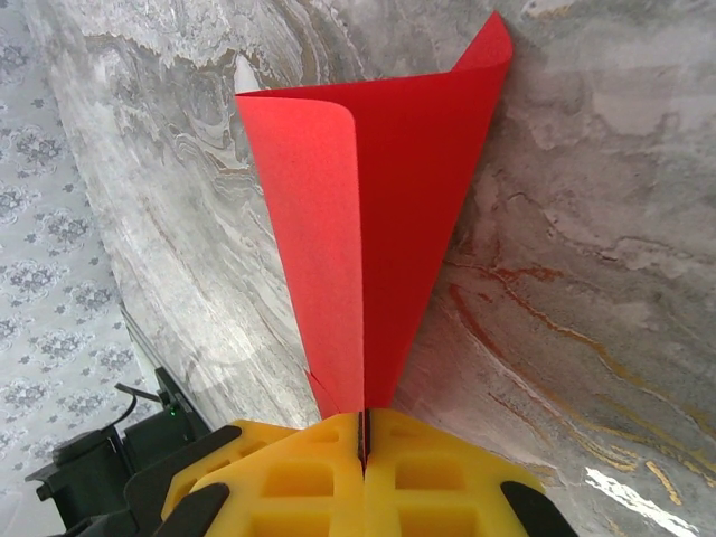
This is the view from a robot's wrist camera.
Between the folded red paper @ (386, 214) and the spot at (88, 412), which is nearer the lens?
the folded red paper @ (386, 214)
Estimate the true distance between the marble desk @ (582, 281) and the spot at (88, 412). (Unit: meters)
about 0.848 metres
What is the true 3D distance from the folded red paper @ (386, 214) to the spot at (383, 194)? (Unit: meters)
about 0.005 metres
